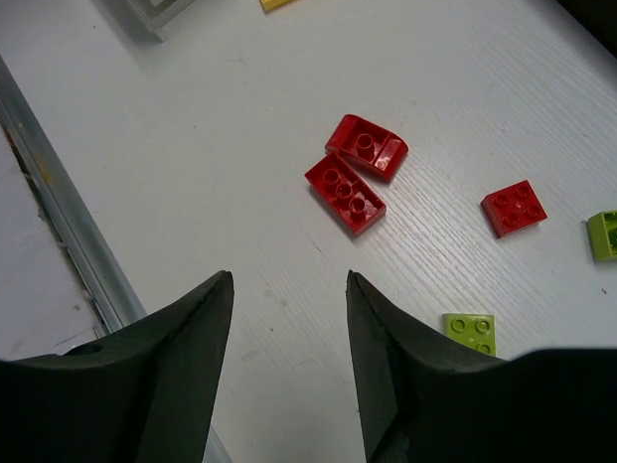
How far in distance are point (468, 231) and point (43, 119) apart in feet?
1.468

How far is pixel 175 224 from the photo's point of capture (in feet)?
1.173

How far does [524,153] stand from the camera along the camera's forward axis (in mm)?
307

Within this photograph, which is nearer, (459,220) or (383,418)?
(383,418)

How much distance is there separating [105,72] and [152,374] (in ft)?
1.437

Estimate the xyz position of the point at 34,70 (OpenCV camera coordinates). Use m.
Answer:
(-0.312, -0.184, 0.439)

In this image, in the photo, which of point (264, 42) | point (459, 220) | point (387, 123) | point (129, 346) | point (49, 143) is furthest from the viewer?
point (49, 143)

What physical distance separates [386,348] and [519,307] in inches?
9.75

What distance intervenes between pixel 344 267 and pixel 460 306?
93 millimetres

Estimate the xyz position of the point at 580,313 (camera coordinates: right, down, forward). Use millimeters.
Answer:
(194, 58, 275)

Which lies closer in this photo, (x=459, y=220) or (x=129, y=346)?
(x=129, y=346)

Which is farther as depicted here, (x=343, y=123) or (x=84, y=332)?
(x=84, y=332)

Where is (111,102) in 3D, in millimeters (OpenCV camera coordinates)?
(-206, -134, 404)

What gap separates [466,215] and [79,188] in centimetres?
36.6

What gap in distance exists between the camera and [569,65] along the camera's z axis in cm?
31.5

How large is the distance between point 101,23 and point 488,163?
432 mm

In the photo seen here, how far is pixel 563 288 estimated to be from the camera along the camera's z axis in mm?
280

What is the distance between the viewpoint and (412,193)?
31.8 centimetres

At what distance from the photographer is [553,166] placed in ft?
0.986

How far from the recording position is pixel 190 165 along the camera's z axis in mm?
368

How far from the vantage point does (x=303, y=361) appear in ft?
1.006

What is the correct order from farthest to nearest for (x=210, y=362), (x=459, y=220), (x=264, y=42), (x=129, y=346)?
(x=264, y=42), (x=459, y=220), (x=210, y=362), (x=129, y=346)

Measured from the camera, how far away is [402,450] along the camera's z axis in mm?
72
